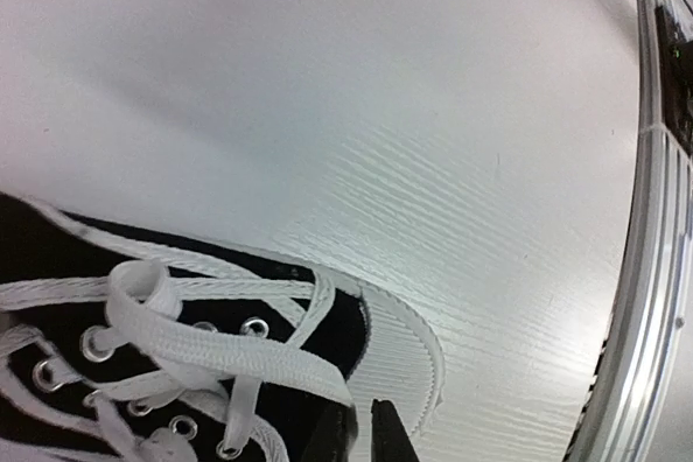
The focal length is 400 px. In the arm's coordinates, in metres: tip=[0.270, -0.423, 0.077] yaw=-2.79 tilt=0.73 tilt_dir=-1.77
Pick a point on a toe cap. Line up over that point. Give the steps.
Toe cap: at (406, 349)
Spot straight below the gripper: (289, 364)
Offset right in the picture ≈ 0.032 m
Offset up in the picture ≈ 0.012 m
Picture right, in the arm's axes = (cos(yaw), sin(yaw)) = (cos(-2.79), sin(-2.79)) = (-0.939, -0.344)
Picture up, in the arm's axes = (-sin(yaw), cos(yaw)) = (0.344, -0.939)
Move = offset right × picture right + offset up × picture up = 0.032 × (-0.939, -0.344) + 0.012 × (0.344, -0.939) = (-0.026, -0.022) m
New position = tip + move = (0.270, -0.423) + (-0.026, -0.022) = (0.244, -0.445) m
Length of the move = √((-0.026)² + (-0.022)²) = 0.034 m
Lined up before moving (within 0.02 m)? 0.034 ≥ 0.02, so no
